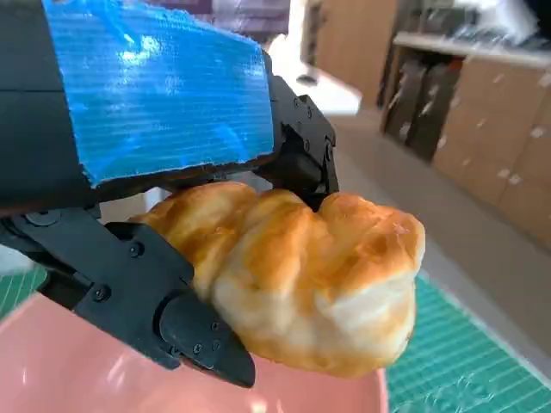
If I'm looking through this camera, how far away is the spot at pixel x=366, y=47?
Answer: About 3.47 meters
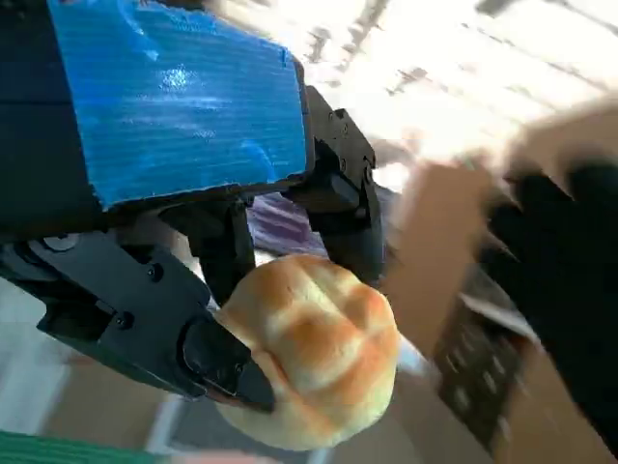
If I'm looking through this camera, how far away is the spot at pixel x=482, y=184?
Answer: About 3.77 meters
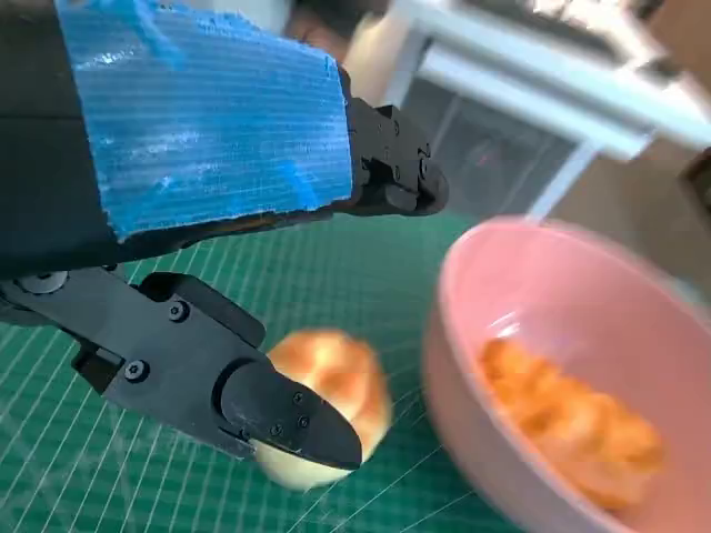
If I'm looking through this camera, how far away is the spot at pixel x=450, y=327?
Answer: About 0.19 meters
